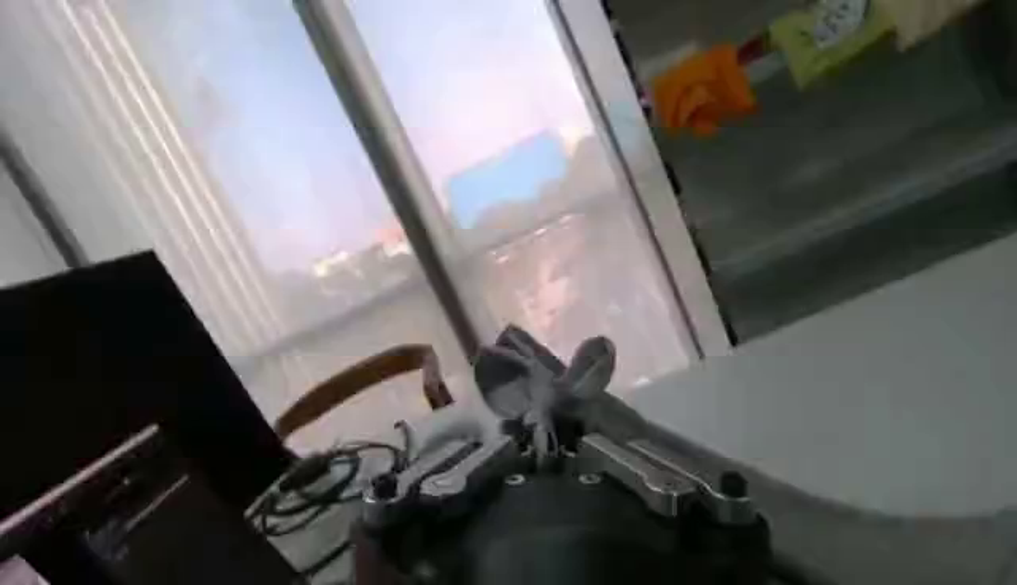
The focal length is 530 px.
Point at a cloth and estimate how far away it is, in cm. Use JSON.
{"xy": [704, 96], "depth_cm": 104.5}
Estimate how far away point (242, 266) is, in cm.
187.5
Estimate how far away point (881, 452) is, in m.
0.39
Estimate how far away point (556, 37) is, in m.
1.57
